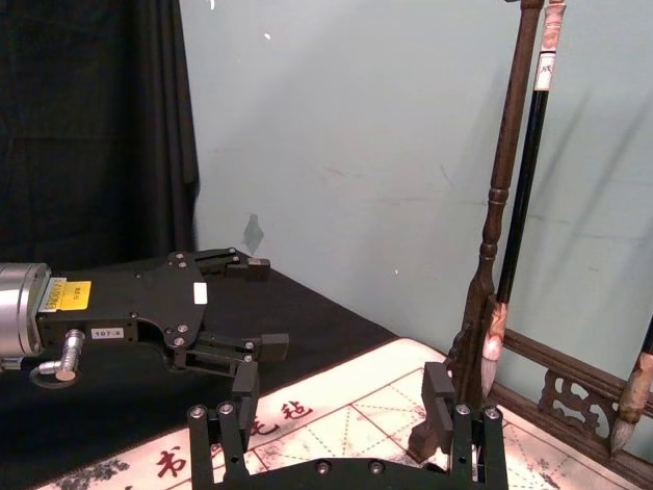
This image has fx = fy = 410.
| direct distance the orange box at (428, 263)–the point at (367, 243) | not in frame |
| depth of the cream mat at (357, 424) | 349 mm |
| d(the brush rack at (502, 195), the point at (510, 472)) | 207 mm |
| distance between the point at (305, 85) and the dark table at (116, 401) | 455 mm |
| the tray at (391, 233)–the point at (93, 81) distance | can't see any tray |
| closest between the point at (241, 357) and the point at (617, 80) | the point at (241, 357) |
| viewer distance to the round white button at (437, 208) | round white button not visible |
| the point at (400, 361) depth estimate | 444 mm |
